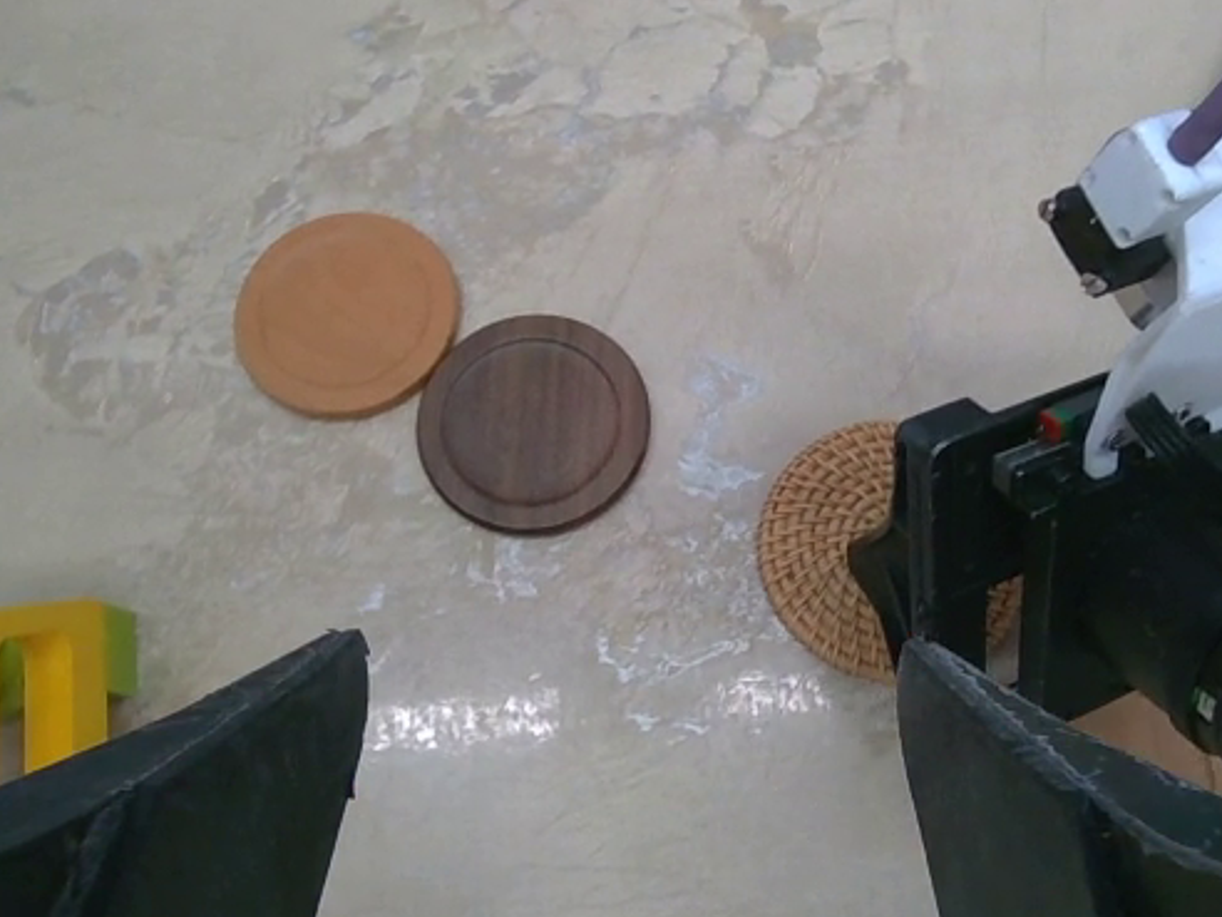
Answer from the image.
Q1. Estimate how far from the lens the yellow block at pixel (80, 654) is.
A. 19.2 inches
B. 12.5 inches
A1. B.

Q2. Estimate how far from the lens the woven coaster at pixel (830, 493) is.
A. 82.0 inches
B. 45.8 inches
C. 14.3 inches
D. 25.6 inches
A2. C.

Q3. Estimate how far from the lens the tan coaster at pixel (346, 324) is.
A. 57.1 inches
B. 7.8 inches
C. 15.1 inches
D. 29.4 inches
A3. C.

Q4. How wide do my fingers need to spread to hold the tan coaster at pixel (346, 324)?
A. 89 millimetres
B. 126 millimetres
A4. A.

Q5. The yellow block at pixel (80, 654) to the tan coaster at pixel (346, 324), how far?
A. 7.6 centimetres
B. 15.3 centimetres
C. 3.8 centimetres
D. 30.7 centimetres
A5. B.

